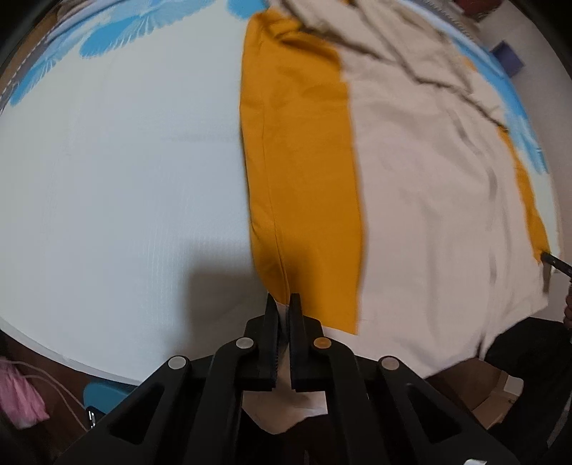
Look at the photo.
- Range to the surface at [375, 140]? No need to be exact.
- 7 in
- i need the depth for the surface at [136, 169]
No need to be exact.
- 6 in
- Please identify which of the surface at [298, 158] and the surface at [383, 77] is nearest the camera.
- The surface at [298, 158]
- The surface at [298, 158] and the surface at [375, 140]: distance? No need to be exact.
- 3 in
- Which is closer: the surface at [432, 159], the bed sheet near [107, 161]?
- The bed sheet near [107, 161]
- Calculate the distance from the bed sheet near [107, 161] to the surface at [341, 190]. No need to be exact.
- 8 in
